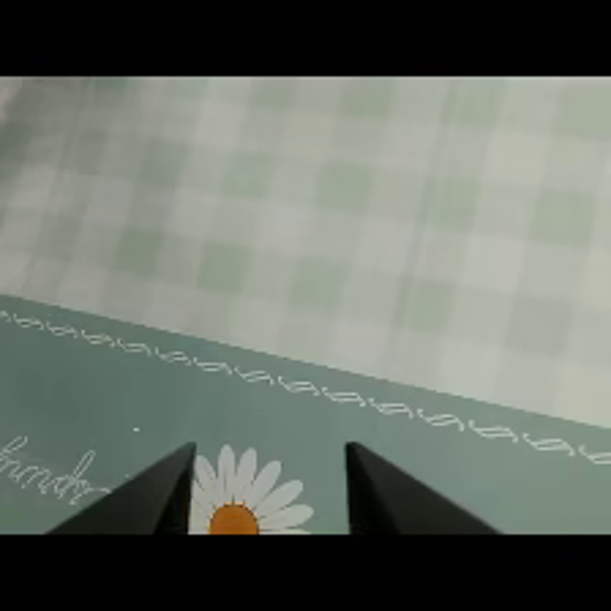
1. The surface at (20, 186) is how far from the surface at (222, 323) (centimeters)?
24.0 centimeters.
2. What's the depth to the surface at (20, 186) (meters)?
0.570 meters.
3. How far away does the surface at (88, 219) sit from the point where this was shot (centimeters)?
54.4 centimeters.
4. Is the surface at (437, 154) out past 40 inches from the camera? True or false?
False.
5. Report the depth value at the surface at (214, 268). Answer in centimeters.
50.4 centimeters.
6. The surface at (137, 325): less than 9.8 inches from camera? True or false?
False.
